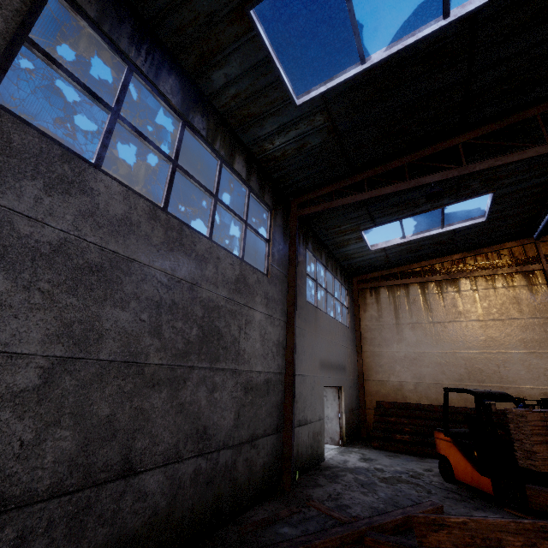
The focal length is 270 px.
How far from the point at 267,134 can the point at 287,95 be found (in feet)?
3.47

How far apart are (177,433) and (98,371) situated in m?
1.61

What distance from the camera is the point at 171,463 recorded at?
12.8 ft

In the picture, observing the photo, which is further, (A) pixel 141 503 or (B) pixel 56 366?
(A) pixel 141 503

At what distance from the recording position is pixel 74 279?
10.3 feet

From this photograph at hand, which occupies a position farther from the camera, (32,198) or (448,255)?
(448,255)

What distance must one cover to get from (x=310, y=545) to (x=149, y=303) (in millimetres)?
4116

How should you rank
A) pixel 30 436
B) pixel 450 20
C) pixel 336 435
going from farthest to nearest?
pixel 336 435 → pixel 450 20 → pixel 30 436

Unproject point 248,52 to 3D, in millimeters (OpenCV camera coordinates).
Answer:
(-470, -4118, 5098)

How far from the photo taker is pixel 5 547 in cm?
239

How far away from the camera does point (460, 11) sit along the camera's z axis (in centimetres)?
472

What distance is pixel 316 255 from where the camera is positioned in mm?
10656

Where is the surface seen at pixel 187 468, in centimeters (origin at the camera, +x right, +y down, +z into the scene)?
(-130, 295, 414)

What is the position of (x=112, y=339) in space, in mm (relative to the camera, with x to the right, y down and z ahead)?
(-2017, 819, 3424)

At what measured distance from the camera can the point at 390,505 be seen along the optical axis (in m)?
5.77

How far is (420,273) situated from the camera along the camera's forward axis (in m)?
14.0

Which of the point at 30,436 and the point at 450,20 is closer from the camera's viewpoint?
the point at 30,436

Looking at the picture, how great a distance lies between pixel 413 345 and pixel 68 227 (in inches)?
552

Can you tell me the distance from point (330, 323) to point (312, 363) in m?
2.53

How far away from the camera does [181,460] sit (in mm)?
4074

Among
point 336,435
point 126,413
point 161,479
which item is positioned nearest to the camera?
point 126,413

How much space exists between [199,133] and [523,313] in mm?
14153

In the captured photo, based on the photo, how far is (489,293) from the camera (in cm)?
1232
